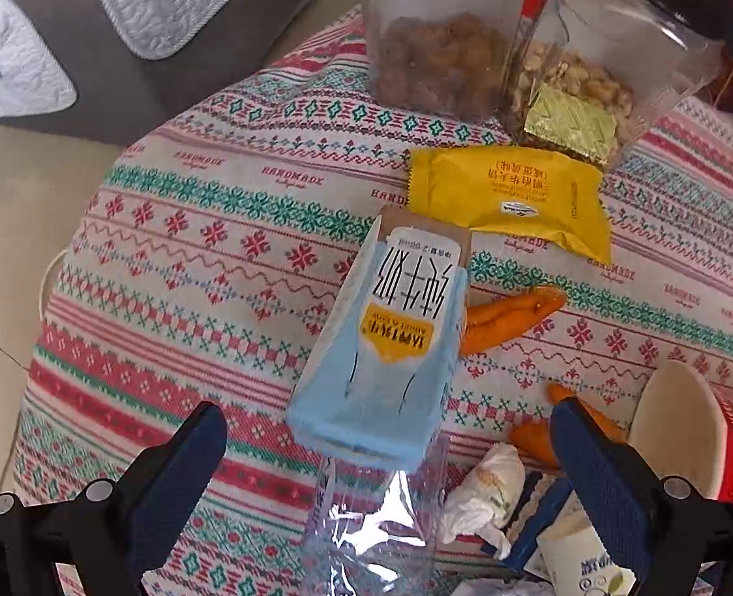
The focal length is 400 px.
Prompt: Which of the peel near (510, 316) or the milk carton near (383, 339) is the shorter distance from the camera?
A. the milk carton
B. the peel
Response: A

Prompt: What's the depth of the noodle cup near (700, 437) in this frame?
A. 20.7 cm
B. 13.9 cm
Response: B

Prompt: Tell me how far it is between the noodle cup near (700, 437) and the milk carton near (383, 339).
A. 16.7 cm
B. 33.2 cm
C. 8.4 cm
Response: A

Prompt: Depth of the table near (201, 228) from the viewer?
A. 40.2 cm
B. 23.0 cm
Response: B

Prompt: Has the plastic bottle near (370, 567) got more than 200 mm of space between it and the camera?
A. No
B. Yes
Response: A

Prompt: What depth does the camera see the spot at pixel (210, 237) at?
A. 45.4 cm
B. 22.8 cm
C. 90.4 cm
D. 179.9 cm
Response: B

